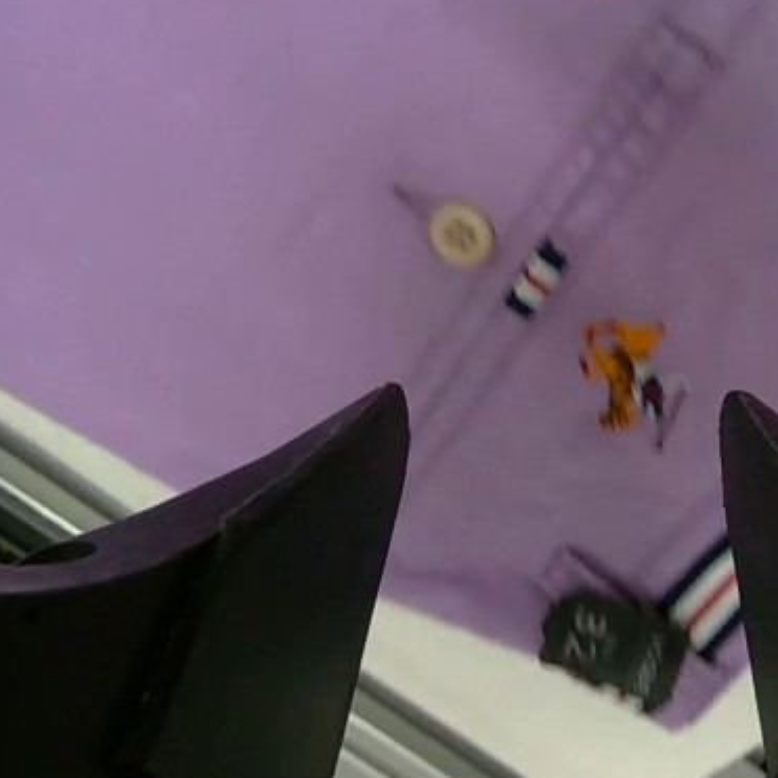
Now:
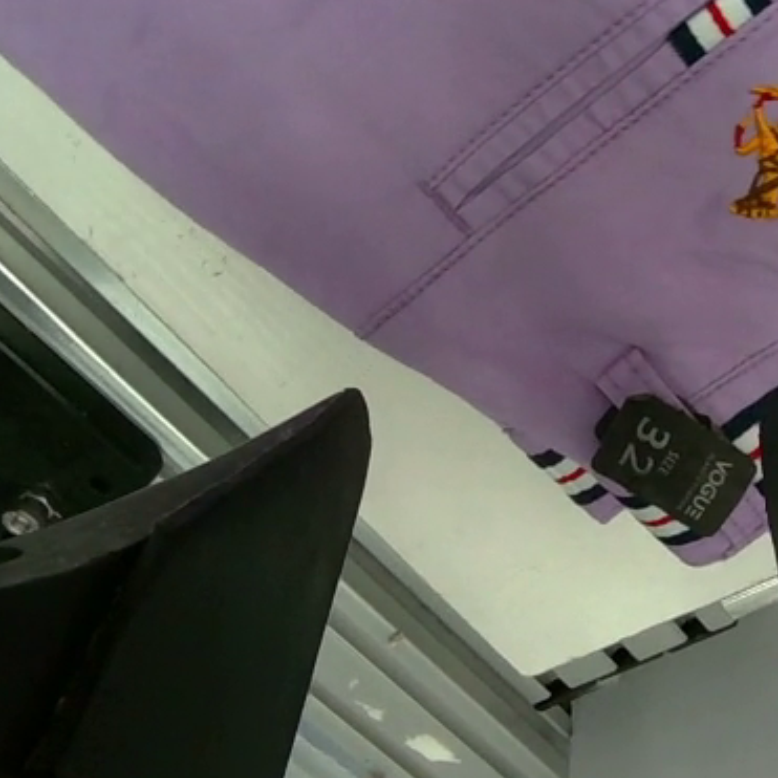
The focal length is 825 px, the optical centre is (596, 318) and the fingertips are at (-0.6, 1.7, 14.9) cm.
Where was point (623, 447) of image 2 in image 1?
[565, 639]
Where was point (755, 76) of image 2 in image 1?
[578, 318]
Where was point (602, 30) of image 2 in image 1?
[452, 312]
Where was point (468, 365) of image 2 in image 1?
[434, 589]
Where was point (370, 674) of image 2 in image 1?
out of view
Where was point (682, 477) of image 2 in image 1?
[625, 655]
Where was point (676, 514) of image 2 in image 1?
[628, 689]
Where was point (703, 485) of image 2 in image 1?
[644, 660]
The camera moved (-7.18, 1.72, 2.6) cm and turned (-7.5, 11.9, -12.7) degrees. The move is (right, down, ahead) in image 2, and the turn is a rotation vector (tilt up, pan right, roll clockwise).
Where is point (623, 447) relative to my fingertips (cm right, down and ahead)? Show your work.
Match in image 1: (565, 639)
Lens distortion: small
Without the rotation = (565, 639) rotated by (7.5, -11.9, 12.7) degrees = (337, 497)
Shift in x = 337 - 623 = -286 px
Pixels from centre = 337 - 596 = -259 px
Depth = (focal length * move right - pixels from centre * move ahead) / shift = (825 * (-7.18) - (-259) * 2.6) / (-286) = (-5923.5 - (-673.4)) / (-286) = -5250.1 / (-286) = 18.4 cm
Right of the camera = (x - centre x) * depth / focal length = (623 - 596) * 18.4 / 825 = 0.6 cm
Down from the camera = (y - centre y) * depth / focal length = (447 - 318) * 18.4 / 825 = 2.9 cm
From the fingertips = (right, down, depth) - fingertips = (0.6, 2.9, 18.4) - (-0.6, 1.7, 14.9) = (1.2, 1.2, 3.5) cm
Between the fingers? no
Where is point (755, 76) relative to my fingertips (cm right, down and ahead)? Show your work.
Match in image 1: (578, 318)
Lens distortion: small
Without the rotation = (578, 318) rotated by (7.5, -11.9, 12.7) degrees = (416, 185)
Shift in x = 416 - 755 = -339 px
Pixels from centre = 416 - 596 = -180 px
Depth = (focal length * move right - pixels from centre * move ahead) / shift = (825 * (-7.18) - (-180) * 2.6) / (-339) = (-5923.5 - (-468)) / (-339) = -5455.5 / (-339) = 16.1 cm
Right of the camera = (x - centre x) * depth / focal length = (755 - 596) * 16.1 / 825 = 3.1 cm
Down from the camera = (y - centre y) * depth / focal length = (76 - 318) * 16.1 / 825 = -4.7 cm
From the fingertips = (right, down, depth) - fingertips = (3.1, -4.7, 16.1) - (-0.6, 1.7, 14.9) = (3.7, -6.4, 1.2) cm
Between the fingers? no
